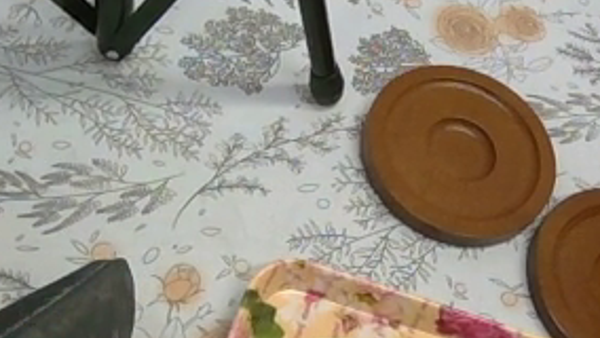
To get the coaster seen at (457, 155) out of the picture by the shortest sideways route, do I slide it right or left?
right
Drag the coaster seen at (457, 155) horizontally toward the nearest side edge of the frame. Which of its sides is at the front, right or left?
right
